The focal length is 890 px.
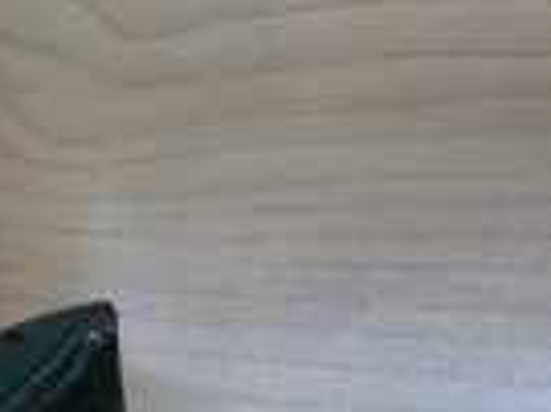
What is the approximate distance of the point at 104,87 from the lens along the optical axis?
172mm

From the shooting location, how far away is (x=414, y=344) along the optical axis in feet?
0.404

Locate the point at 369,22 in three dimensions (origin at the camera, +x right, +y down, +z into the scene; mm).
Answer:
(17, -32, 159)

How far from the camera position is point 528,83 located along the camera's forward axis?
140 millimetres

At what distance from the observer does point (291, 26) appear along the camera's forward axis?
0.165m

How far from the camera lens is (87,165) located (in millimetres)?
163

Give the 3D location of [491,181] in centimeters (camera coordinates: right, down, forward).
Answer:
(3.3, -0.4, 13.3)

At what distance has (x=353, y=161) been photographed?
0.144 m

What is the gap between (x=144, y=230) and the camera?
5.94 inches

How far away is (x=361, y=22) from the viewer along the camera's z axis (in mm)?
160

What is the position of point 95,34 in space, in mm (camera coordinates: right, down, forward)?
(-33, -32, 182)

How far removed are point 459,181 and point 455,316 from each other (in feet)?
0.075

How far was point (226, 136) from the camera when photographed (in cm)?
15.5

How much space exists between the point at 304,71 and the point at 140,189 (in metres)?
0.034

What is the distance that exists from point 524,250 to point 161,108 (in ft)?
0.236

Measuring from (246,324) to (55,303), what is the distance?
0.034 metres

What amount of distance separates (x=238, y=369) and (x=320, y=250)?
2.2cm

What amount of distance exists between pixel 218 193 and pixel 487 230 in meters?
0.046
